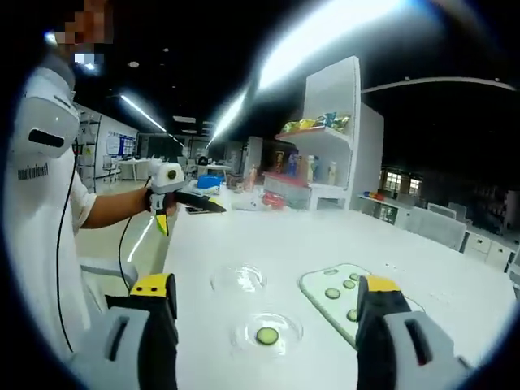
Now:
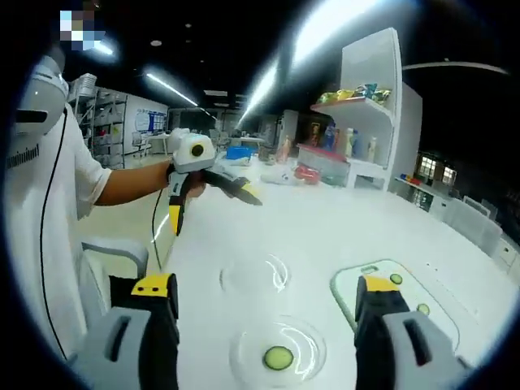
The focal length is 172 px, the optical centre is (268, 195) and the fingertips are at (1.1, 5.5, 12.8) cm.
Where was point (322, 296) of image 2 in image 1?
[293, 292]
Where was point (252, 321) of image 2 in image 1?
[241, 311]
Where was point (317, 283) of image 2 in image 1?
[288, 283]
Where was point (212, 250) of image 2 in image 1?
[199, 261]
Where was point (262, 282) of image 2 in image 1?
[244, 283]
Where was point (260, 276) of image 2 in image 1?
[242, 279]
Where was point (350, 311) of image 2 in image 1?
[319, 302]
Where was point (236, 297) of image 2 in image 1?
[225, 297]
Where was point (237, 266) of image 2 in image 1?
[222, 272]
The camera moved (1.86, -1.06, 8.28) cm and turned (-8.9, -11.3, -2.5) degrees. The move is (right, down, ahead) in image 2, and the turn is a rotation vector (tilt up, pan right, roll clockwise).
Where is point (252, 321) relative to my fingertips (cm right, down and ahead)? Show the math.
Same point in image 1: (241, 311)
Lens distortion: significant, but it mostly cancels in the depth
Without the rotation = (241, 311) rotated by (8.9, 11.3, 2.5) degrees = (272, 274)
Disparity in y = 274 − 321 = -47 px
Pixels from centre = 274 − 195 = 79 px
Depth = (focal length × move down − pixels from centre × move ahead) / disparity = (172 × (-1.06) − 79 × 8.28) / (-47) = (-182.32 − 654.12) / (-47) = -836.44 / (-47) = 17.8 cm
Right of the camera ≈ -2.2 cm
Down from the camera ≈ 16.2 cm
From the fingertips = (right, down, depth) − fingertips = (-2.2, 16.2, 17.8) − (1.1, 5.5, 12.8) = (-3.3, 10.7, 5.0) cm
Between the fingers? no
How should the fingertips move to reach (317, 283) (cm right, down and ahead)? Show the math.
Same point in image 1: (288, 283)
Lens distortion: significant, but it mostly cancels in the depth
Without the rotation = (288, 283) rotated by (8.9, 11.3, 2.5) degrees = (318, 256)
Disparity in y = 256 − 283 = -27 px
Pixels from centre = 256 − 195 = 61 px
Depth = (focal length × move down − pixels from centre × move ahead) / disparity = (172 × (-1.06) − 61 × 8.28) / (-27) = (-182.32 − 505.08) / (-27) = -687.4 / (-27) = 25.5 cm
Right of the camera ≈ 8.1 cm
Down from the camera ≈ 14.9 cm
From the fingertips = (right, down, depth) − fingertips = (8.1, 14.9, 25.5) − (1.1, 5.5, 12.8) = (7.0, 9.4, 12.7) cm
Between the fingers? no
